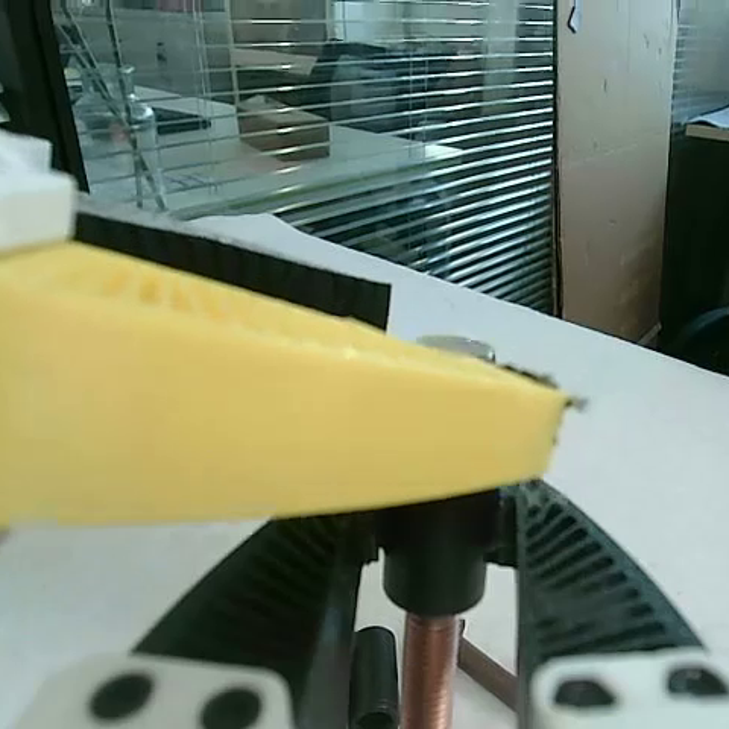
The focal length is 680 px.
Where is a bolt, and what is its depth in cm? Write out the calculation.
Location: (432, 669)
Endpoints: (402, 670), (454, 673)
Apparent span = sqrt((454 - 402)^2 + (673 - 670)^2) = 52 px
Physical span ≈ 1.0 cm
Distance from the camera = focal length * physical span / apparent span = 680 * 1.0 / 52 = 13.1 cm
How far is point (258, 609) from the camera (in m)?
0.090
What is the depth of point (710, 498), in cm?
37.4
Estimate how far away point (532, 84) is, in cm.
170.0
